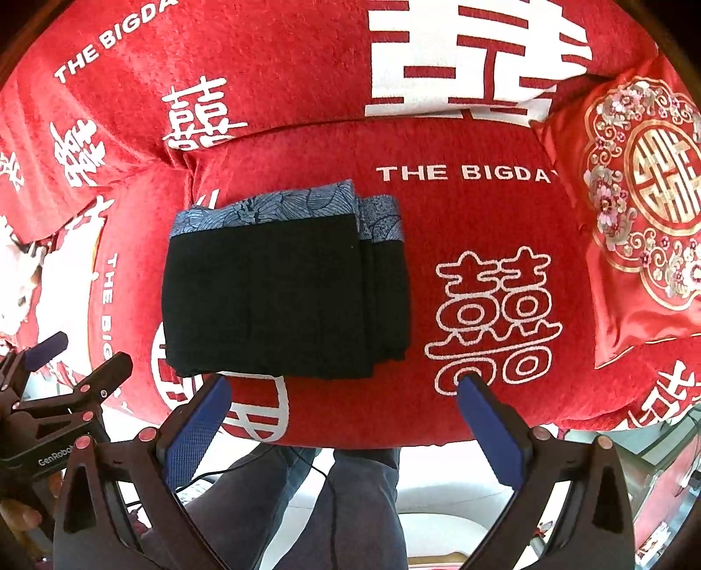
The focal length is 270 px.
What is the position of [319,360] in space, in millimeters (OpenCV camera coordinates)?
(-23, 55, 237)

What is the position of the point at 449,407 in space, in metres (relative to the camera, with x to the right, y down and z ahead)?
(0.119, 0.124, 0.274)

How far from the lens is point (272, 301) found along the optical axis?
246 mm

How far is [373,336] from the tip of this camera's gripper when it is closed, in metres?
0.11

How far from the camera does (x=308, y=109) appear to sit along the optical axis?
0.982ft

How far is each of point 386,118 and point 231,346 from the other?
0.36m

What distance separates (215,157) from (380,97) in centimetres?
29.4

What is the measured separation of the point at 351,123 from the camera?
33.2 centimetres

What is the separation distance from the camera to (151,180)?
397 mm

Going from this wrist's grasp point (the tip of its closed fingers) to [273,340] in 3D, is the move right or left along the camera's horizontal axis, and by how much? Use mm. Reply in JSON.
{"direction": "left", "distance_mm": 69}

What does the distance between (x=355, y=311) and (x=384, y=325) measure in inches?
1.15

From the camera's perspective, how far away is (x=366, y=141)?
12.74 inches

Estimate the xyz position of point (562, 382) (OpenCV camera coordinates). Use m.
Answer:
(0.282, 0.108, 0.251)

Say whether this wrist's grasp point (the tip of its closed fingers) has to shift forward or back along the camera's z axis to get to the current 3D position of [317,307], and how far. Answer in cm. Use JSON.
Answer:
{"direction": "forward", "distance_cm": 11.0}

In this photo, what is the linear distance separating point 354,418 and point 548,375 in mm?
249

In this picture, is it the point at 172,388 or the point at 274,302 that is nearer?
the point at 274,302

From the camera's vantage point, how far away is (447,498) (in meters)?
0.64

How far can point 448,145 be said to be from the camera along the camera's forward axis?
1.005 ft

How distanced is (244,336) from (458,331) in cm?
22.3

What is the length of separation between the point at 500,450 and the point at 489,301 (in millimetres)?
235

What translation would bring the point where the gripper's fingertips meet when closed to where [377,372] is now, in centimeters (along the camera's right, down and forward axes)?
(3.5, 4.4, 15.7)

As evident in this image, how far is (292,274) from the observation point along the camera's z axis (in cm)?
24.3

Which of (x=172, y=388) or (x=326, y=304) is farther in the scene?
(x=172, y=388)

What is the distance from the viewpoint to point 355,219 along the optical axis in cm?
23.2
